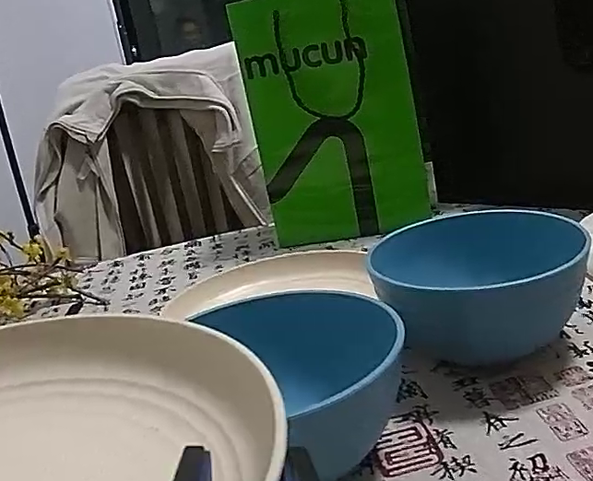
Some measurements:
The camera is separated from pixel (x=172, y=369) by 20.7 centimetres.
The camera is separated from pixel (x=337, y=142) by 72.7 centimetres.
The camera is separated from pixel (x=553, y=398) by 38.2 centimetres.
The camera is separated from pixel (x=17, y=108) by 187.7 centimetres.
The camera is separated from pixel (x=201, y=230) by 149.6 centimetres.
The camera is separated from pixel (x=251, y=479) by 15.8 centimetres.
